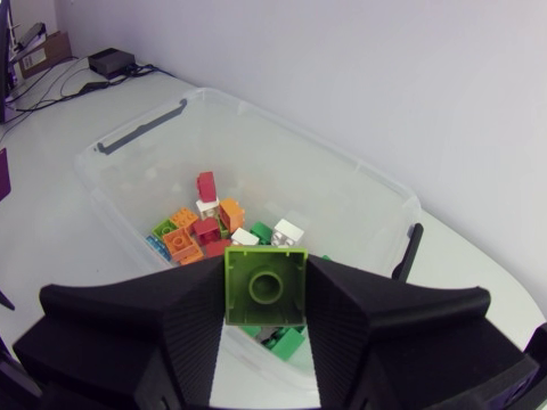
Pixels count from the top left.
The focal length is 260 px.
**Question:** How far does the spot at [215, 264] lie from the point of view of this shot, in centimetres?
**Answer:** About 8.2 cm.

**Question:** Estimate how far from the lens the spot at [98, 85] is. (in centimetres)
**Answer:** About 62.3 cm.

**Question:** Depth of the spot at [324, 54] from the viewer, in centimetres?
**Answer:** About 40.3 cm.

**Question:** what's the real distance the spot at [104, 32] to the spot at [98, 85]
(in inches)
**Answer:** About 20.4 in.

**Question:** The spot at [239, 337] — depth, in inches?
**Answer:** About 4.8 in.

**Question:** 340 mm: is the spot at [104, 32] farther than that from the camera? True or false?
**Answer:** True.

